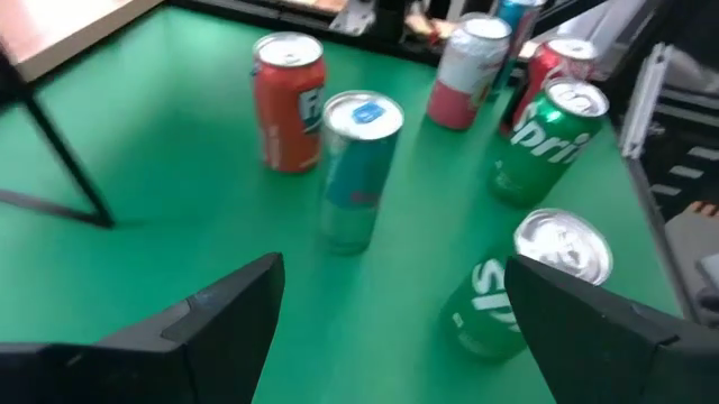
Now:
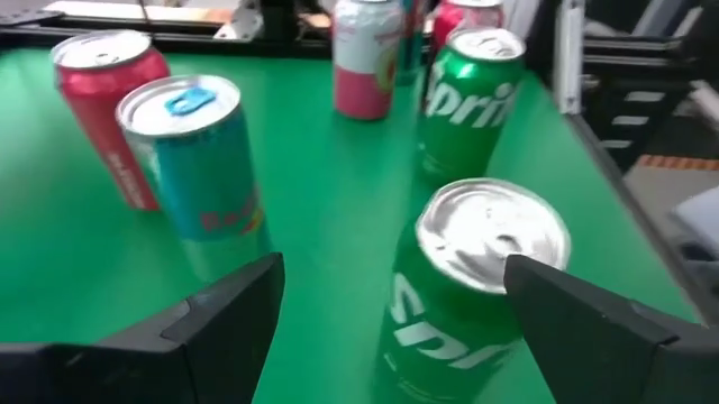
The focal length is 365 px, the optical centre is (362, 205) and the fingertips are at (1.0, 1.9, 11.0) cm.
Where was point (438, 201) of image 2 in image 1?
[528, 220]
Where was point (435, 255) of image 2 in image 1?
[525, 255]
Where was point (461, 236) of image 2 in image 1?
[544, 246]
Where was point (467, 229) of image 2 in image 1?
[548, 243]
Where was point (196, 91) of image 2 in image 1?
[372, 106]
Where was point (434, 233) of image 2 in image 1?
[527, 241]
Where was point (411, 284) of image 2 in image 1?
[501, 268]
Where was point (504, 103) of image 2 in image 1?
[579, 148]
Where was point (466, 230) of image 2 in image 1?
[547, 243]
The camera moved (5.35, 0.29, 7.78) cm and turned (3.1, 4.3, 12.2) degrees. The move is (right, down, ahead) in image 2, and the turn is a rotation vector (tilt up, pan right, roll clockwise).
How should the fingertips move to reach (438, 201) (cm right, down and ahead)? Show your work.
Match in image 1: (528, 220)
Lens distortion: small
Corrected for the turn = (528, 220) rotated by (-3.1, -4.3, -12.2) degrees = (498, 207)
Parallax in x = 498 - 438 = 60 px
Pixels from centre = 498 - 362 = 136 px
Depth = (focal length · move right - pixels from centre · move ahead) / parallax = (365 · 5.35 - 136 · 7.78) / 60 = (1952.75 - 1058.08) / 60 = 894.67 / 60 = 14.9 cm
Right of the camera = (x - centre x) · depth / focal length = (438 - 362) · 14.9 / 365 = 3.1 cm
Down from the camera = (y - centre y) · depth / focal length = (201 - 205) · 14.9 / 365 = -0.2 cm
Offset = (right, down, depth) - fingertips = (3.1, -0.2, 14.9) - (1.0, 1.9, 11.0) = (2.1, -2.1, 3.9) cm
Is that point where the fingertips would close? no
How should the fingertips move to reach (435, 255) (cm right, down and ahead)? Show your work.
Match in image 1: (525, 255)
Lens distortion: small
Corrected for the turn = (525, 255) rotated by (-3.1, -4.3, -12.2) degrees = (503, 241)
Parallax in x = 503 - 435 = 68 px
Pixels from centre = 503 - 362 = 141 px
Depth = (focal length · move right - pixels from centre · move ahead) / parallax = (365 · 5.35 - 141 · 7.78) / 68 = (1952.75 - 1096.98) / 68 = 855.77 / 68 = 12.6 cm
Right of the camera = (x - centre x) · depth / focal length = (435 - 362) · 12.6 / 365 = 2.5 cm
Down from the camera = (y - centre y) · depth / focal length = (255 - 205) · 12.6 / 365 = 1.7 cm
Offset = (right, down, depth) - fingertips = (2.5, 1.7, 12.6) - (1.0, 1.9, 11.0) = (1.5, -0.2, 1.6) cm
Is that point where the fingertips would close? no
